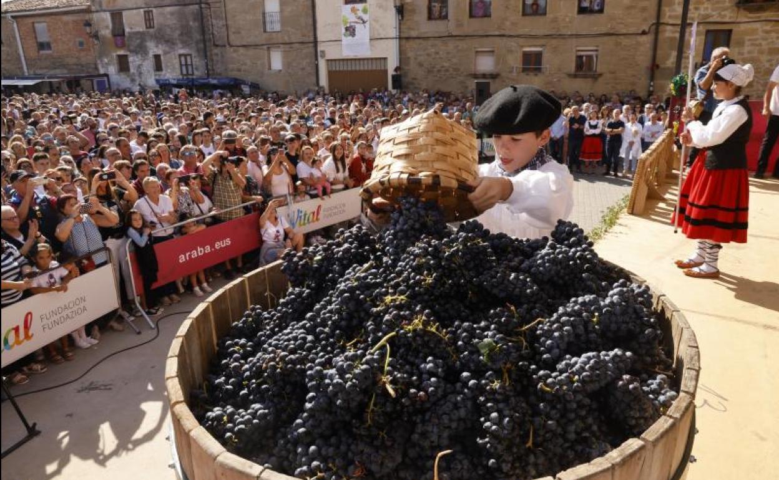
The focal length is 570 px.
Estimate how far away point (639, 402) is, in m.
1.938
